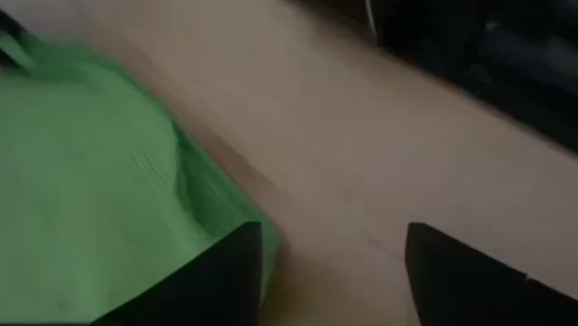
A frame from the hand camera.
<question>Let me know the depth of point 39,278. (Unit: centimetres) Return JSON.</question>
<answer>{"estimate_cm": 16.9}</answer>
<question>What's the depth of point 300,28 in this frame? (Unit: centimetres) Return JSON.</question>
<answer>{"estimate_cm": 16.5}</answer>
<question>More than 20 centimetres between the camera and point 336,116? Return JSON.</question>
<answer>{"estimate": false}</answer>
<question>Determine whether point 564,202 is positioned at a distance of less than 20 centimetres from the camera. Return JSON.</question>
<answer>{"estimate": true}</answer>
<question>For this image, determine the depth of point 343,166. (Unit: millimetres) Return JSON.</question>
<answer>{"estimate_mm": 138}</answer>
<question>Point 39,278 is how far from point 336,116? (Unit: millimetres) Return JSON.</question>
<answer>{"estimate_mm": 131}</answer>
